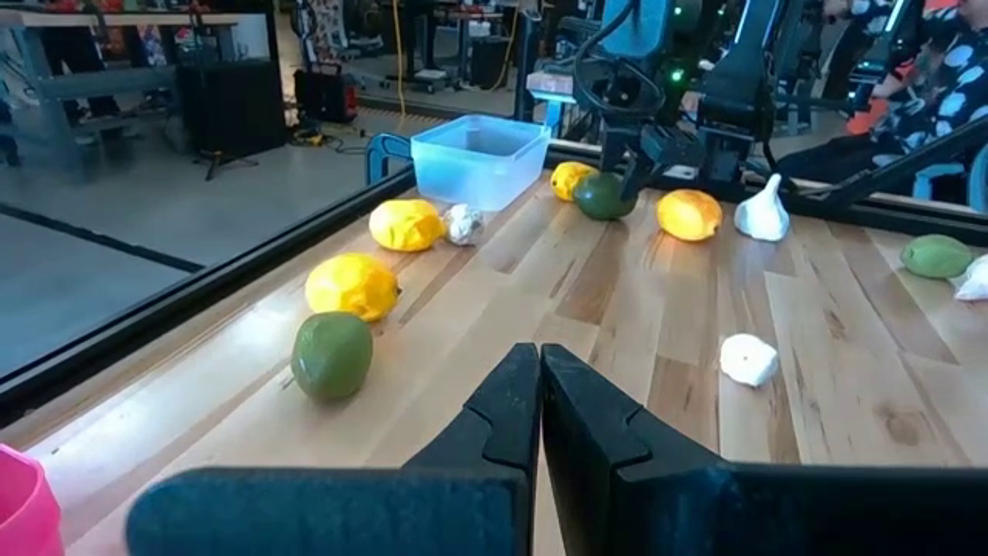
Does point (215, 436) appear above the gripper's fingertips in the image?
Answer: no
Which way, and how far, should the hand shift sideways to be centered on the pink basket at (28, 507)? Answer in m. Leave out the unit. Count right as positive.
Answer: -0.160
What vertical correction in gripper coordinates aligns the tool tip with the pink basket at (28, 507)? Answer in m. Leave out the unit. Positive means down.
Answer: 0.066
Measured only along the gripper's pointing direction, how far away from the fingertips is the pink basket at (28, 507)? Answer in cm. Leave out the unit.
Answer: 2.7
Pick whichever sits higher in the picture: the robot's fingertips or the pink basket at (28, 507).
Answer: the robot's fingertips
